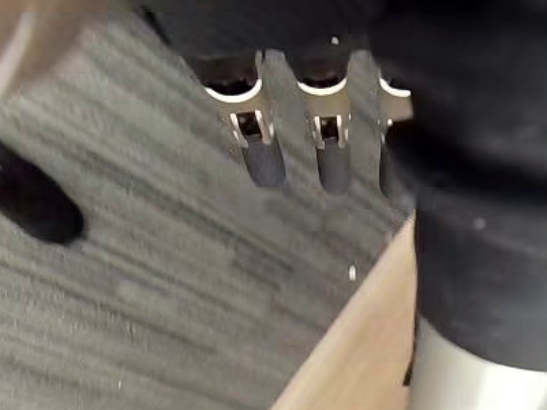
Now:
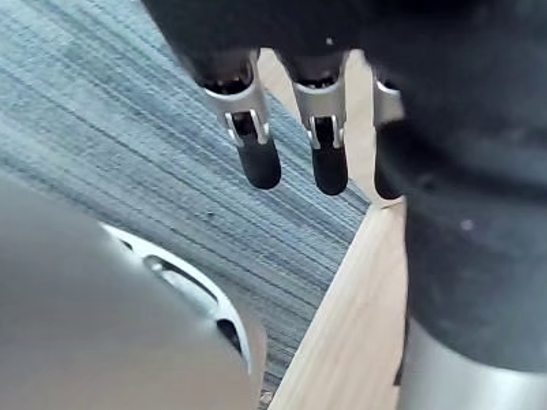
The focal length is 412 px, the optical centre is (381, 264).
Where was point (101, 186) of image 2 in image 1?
hidden
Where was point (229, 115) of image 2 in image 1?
on the gripper
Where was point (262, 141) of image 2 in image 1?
on the gripper
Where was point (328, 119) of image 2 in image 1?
on the gripper
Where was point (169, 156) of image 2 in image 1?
out of view
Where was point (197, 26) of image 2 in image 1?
on the gripper
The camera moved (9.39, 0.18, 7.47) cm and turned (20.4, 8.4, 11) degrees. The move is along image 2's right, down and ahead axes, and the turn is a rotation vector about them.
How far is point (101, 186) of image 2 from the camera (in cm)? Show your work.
Same point in image 1: hidden, so can't triangulate
Estimated depth ≈ 50.9 cm
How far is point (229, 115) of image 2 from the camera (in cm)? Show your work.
Same point in image 1: it moves with the camera, so can't triangulate
Estimated depth ≈ 13.1 cm
